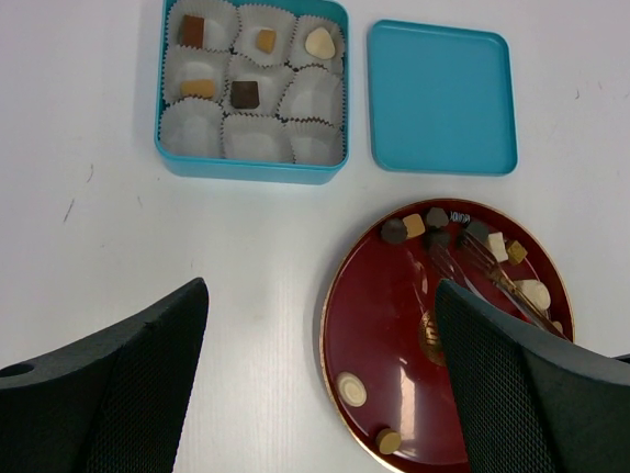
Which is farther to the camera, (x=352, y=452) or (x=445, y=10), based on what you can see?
(x=445, y=10)

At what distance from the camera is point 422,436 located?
1.496ft

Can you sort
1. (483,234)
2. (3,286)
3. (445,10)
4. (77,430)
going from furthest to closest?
(445,10) > (483,234) > (3,286) > (77,430)

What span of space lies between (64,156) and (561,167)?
575 mm

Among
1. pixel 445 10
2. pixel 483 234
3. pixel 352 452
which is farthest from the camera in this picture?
pixel 445 10

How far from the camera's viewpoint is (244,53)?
46.4 cm

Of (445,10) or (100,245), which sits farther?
(445,10)

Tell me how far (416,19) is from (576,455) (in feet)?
1.832

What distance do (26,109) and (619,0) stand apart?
77.1 cm

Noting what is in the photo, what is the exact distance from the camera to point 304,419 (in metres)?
0.439

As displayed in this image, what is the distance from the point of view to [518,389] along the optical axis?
86 mm

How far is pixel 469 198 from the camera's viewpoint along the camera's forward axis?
20.04 inches

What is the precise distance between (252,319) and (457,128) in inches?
12.95

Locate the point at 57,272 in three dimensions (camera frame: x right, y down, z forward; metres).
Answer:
(-0.244, 0.034, 0.414)

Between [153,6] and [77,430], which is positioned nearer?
[77,430]

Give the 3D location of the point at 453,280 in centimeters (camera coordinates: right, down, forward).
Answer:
(15.9, 5.0, 48.7)

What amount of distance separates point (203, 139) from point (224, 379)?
24.4cm

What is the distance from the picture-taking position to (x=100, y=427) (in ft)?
0.266

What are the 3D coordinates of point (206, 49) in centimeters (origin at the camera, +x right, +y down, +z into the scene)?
(-11.2, -19.4, 45.1)

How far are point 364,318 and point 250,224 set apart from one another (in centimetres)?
15.7

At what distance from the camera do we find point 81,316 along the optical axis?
41.3 cm

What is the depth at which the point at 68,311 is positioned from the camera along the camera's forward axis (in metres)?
0.411

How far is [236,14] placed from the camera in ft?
1.511
